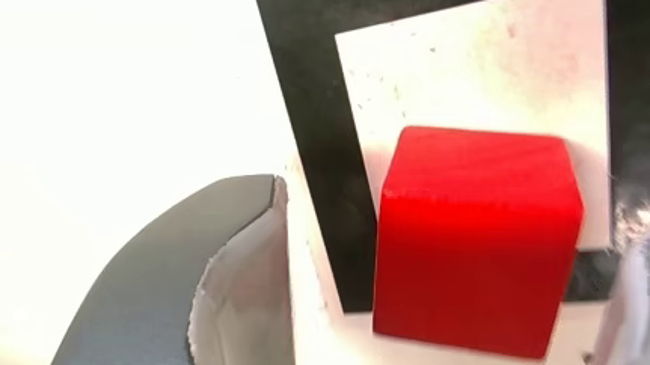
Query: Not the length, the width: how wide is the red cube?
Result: 3.9 centimetres.
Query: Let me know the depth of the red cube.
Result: 12.1 centimetres.
